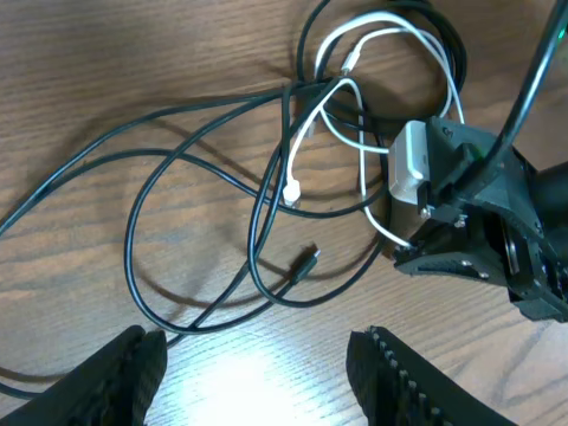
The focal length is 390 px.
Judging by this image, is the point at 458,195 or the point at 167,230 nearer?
the point at 458,195

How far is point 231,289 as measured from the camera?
272mm

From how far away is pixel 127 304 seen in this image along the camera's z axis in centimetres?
25.3

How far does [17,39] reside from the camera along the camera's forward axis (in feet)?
0.793

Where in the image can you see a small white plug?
(292, 189)

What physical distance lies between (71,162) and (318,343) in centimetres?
22.0

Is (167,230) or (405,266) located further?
(405,266)

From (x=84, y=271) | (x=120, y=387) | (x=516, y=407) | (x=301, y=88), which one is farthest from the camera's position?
(x=516, y=407)

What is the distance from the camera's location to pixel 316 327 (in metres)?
0.297

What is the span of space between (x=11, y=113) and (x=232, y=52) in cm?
15.8

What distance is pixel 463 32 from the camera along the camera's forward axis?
36.1cm

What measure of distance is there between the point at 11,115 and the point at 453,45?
0.356 metres

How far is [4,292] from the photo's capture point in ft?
0.754

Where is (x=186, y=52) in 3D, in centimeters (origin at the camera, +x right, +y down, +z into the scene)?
(-7.2, -11.8, 27.8)

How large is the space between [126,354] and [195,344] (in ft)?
0.675

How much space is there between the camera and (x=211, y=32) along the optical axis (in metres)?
0.285

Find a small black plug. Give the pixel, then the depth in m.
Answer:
(305,259), 0.296 m

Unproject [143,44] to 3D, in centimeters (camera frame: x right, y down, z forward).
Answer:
(-10.1, -12.1, 26.8)

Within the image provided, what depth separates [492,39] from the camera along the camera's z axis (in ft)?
1.221
